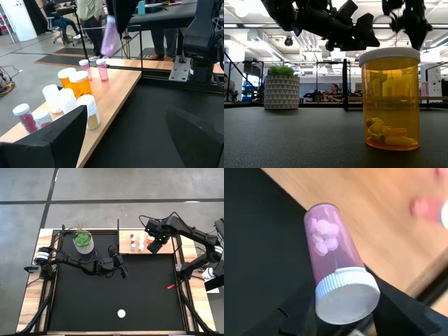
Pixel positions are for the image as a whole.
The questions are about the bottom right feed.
How far away does the pink bottle @ column 333, row 257 sit from the point where this was shot, in millimetres? Roughly is fine. Answer: about 100 mm
What distance is pixel column 326, row 313 from the camera at, in millimetres? Roughly is fine. Answer: about 92 mm
Out of pixel column 371, row 215 and pixel column 305, row 275, which is closer in? Answer: pixel column 371, row 215
I want to know how far pixel column 272, row 226 is from the camera. Measure in millimetres. Roughly is fine. Answer: about 291 mm
